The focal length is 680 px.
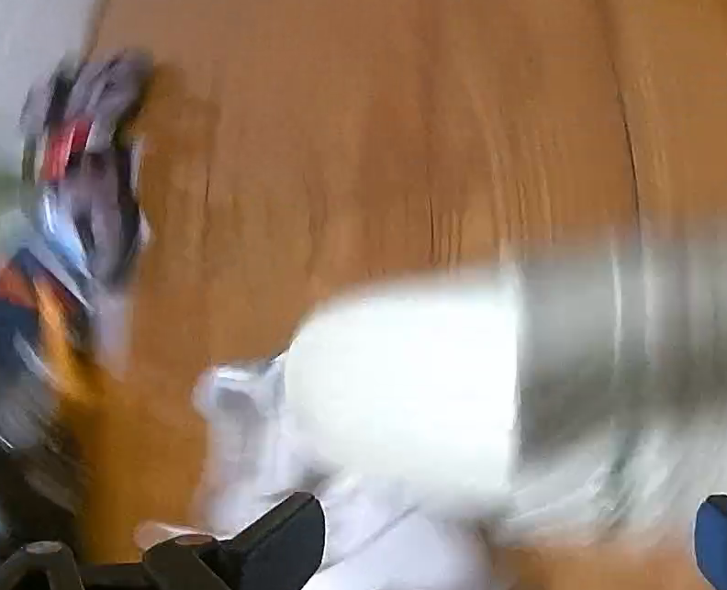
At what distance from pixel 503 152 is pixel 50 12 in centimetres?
147.4

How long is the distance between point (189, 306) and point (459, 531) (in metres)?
0.470

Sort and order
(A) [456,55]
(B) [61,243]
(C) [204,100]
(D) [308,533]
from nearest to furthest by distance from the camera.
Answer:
(D) [308,533], (A) [456,55], (C) [204,100], (B) [61,243]

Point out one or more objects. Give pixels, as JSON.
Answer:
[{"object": "slide", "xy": [506, 372]}]

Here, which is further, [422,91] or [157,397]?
[157,397]

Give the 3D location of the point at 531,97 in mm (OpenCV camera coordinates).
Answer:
(86, -106, 350)

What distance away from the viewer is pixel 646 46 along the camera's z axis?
29.3 centimetres

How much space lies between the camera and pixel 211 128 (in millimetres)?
712

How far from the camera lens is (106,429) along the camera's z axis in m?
0.927

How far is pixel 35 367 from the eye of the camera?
1011mm

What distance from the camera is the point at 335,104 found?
51.1 centimetres

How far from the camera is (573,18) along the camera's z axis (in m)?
0.332

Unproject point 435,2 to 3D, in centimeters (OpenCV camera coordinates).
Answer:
(4.1, -19.5, 43.0)

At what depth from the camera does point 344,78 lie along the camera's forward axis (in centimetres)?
50.6

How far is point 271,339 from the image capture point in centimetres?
54.3

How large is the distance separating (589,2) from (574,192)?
106 millimetres

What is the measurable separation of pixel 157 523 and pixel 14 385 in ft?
1.397

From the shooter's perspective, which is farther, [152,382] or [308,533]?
[152,382]
